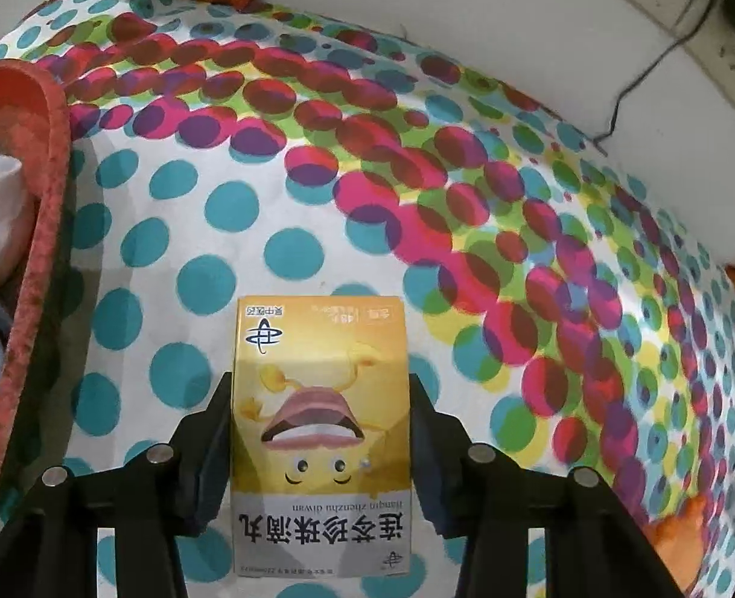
Order point x=304, y=193 and point x=251, y=554 by distance to the camera: which is closest?
Answer:
point x=251, y=554
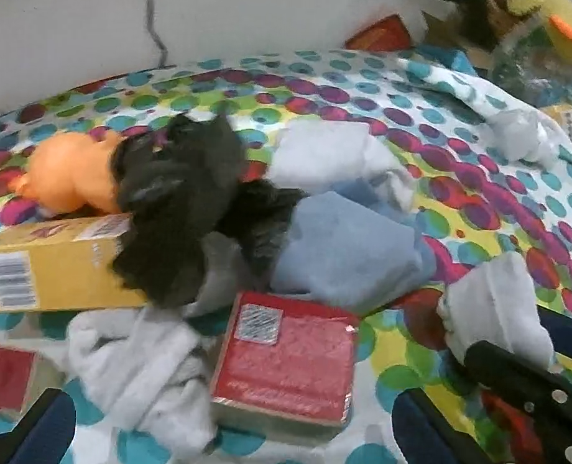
Order point x=284, y=258 and point x=416, y=371 by distance to the camera: which is closest?
Answer:
point x=284, y=258
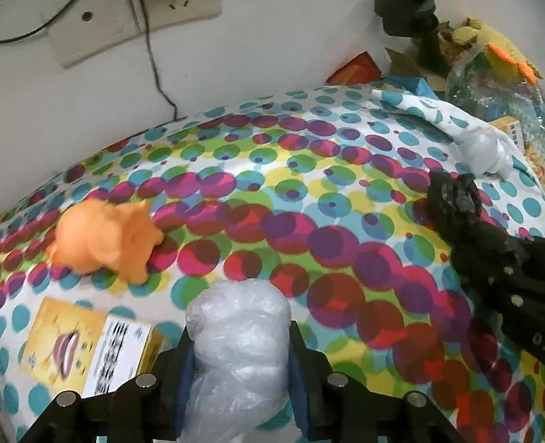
Order point x=402, y=135 and point x=215, y=212 by distance to the camera: which is closest?
Answer:
point x=215, y=212
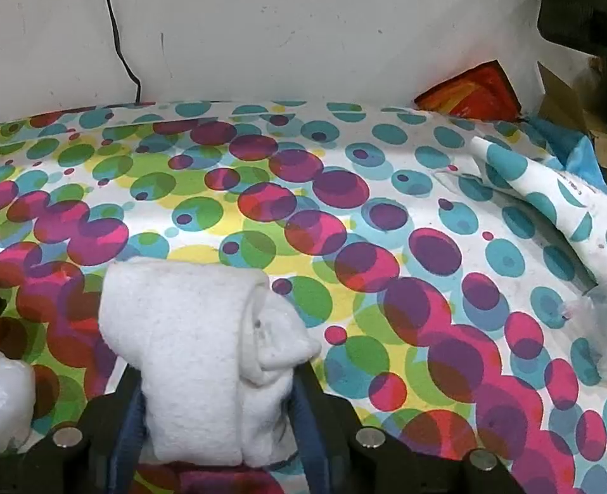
Order point x=272, y=168 and point x=432, y=146 by distance to the camera: which is closest?
Answer:
point x=272, y=168
